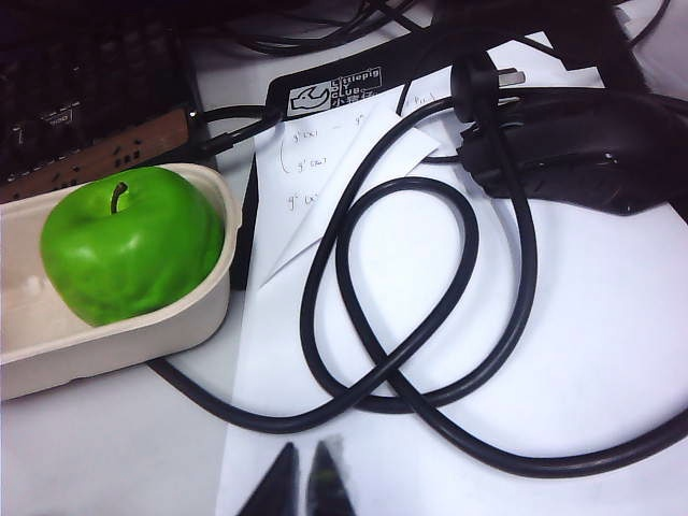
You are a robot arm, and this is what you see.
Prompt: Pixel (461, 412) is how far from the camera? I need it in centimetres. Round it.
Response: 21 centimetres.

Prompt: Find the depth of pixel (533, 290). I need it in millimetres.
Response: 222 millimetres.

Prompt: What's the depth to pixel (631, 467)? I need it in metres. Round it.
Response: 0.18 metres.

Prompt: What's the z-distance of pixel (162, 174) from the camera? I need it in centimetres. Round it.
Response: 23 centimetres.

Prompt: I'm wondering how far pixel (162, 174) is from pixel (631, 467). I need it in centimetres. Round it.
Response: 23 centimetres.

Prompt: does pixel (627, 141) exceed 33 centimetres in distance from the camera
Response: No.

